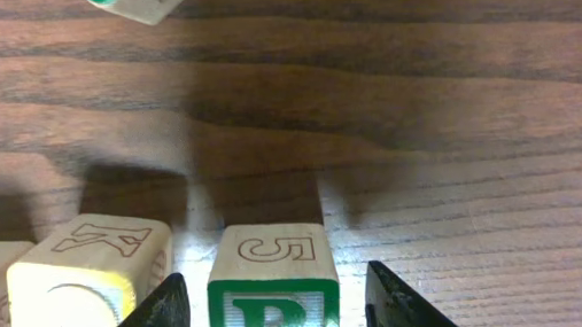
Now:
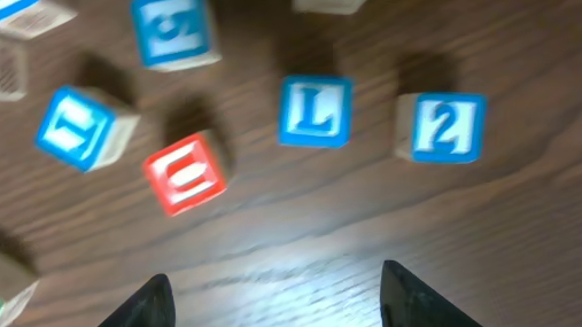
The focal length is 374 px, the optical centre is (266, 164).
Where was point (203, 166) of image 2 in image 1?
out of view
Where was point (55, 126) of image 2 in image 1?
out of view
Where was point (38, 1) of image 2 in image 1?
out of view
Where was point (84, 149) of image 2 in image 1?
out of view
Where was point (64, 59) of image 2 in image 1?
out of view
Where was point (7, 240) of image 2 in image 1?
out of view
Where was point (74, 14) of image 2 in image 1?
out of view
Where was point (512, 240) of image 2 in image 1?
out of view
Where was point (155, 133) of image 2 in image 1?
out of view
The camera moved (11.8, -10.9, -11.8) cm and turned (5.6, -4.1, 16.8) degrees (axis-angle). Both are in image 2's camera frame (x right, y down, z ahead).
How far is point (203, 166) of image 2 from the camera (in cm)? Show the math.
Match in image 1: out of view, so can't triangulate
Depth by eye ~ 17.1 cm
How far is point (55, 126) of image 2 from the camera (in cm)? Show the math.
Match in image 1: out of view, so can't triangulate
Depth by eye ~ 17.3 cm
